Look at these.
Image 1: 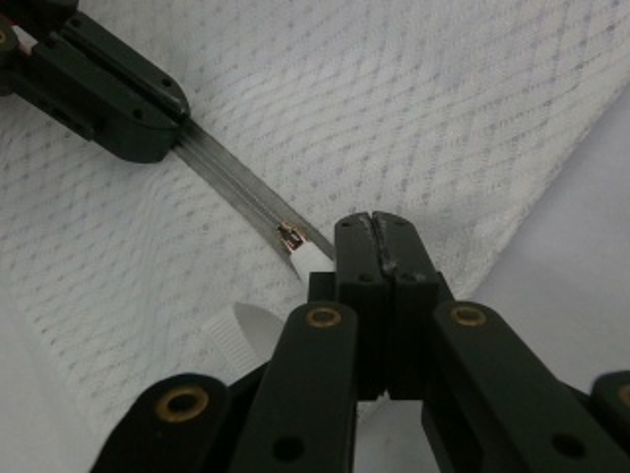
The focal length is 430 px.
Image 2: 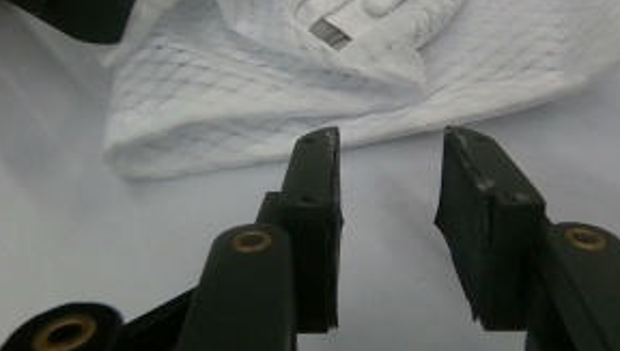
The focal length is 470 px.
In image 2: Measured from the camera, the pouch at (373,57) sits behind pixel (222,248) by 7.5 cm.
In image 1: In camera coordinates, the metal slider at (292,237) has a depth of 12.3 cm.
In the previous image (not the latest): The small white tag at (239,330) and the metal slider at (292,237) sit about 3.3 cm from each other.
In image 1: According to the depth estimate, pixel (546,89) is 11.4 cm from the camera.
